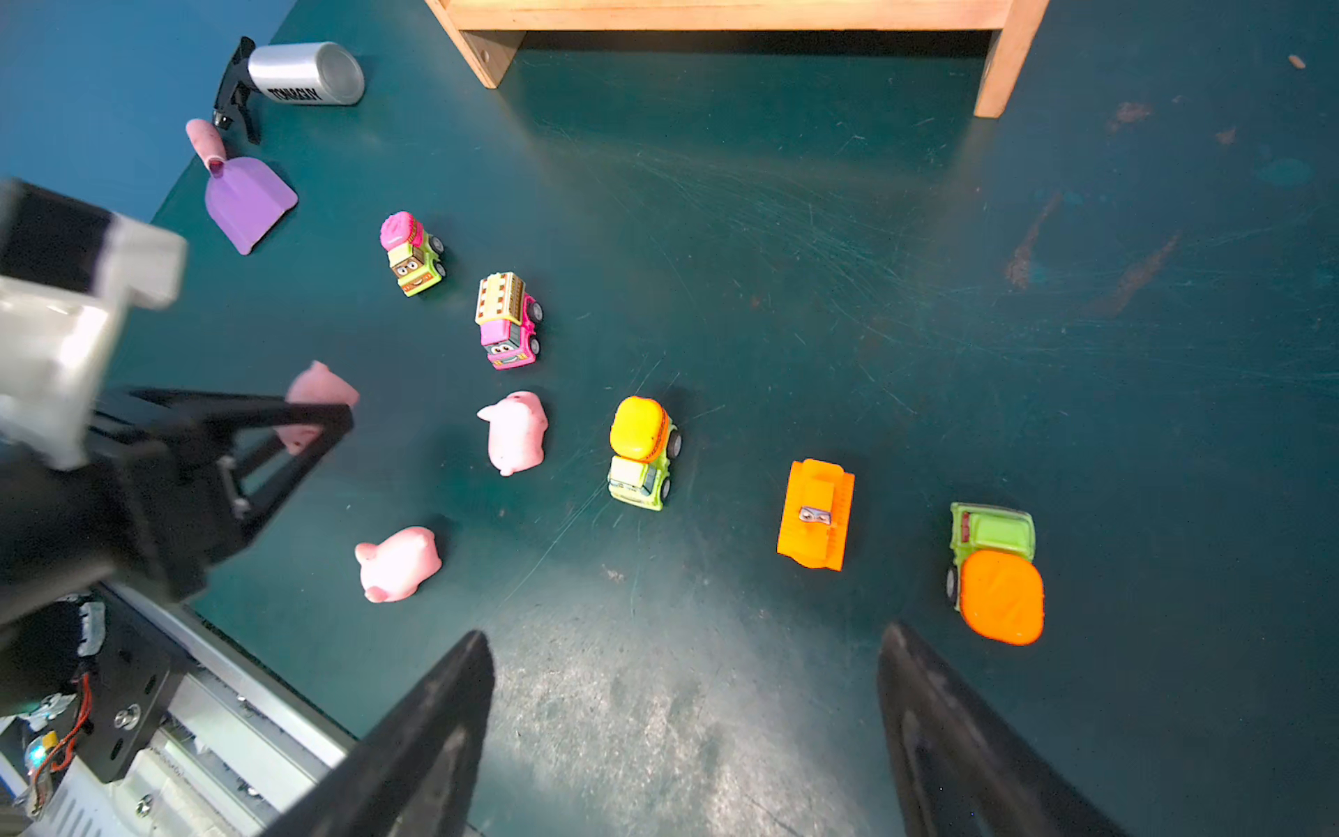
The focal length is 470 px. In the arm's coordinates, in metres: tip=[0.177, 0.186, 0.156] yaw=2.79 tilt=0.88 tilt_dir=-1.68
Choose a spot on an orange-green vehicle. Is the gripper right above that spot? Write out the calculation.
Orange-green vehicle: pixel (644, 434)
Spot straight below the gripper: (753, 613)
Error right in the image ≈ -0.043 m
Error up in the image ≈ 0.077 m
Image right, in the arm's axes = (cos(yaw), sin(yaw)) = (cos(2.79), sin(2.79)) = (-0.939, 0.344)
Image up, in the arm's axes = (-sin(yaw), cos(yaw)) = (-0.344, -0.939)
Move = error right × image right + error up × image up = -0.043 × (-0.939, 0.344) + 0.077 × (-0.344, -0.939) = (0.014, -0.087) m
Target = tip + move = (0.177, 0.186) + (0.014, -0.087) = (0.191, 0.099) m
Length of the move = √(0.014² + (-0.087)²) = 0.088 m
Lined up (within 0.02 m)? 0.088 ≥ 0.02, so no
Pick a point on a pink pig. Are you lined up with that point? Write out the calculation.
Pink pig: pixel (402, 562)
Spot straight below the gripper: (753, 613)
Error right in the image ≈ -0.190 m
Error up in the image ≈ 0.023 m
Image right, in the arm's axes = (cos(yaw), sin(yaw)) = (cos(2.79), sin(2.79)) = (-0.939, 0.344)
Image up, in the arm's axes = (-sin(yaw), cos(yaw)) = (-0.344, -0.939)
Move = error right × image right + error up × image up = -0.190 × (-0.939, 0.344) + 0.023 × (-0.344, -0.939) = (0.170, -0.087) m
Target = tip + move = (0.177, 0.186) + (0.170, -0.087) = (0.347, 0.099) m
Length of the move = √(0.170² + (-0.087)²) = 0.191 m
Lined up (within 0.02 m)? 0.191 ≥ 0.02, so no
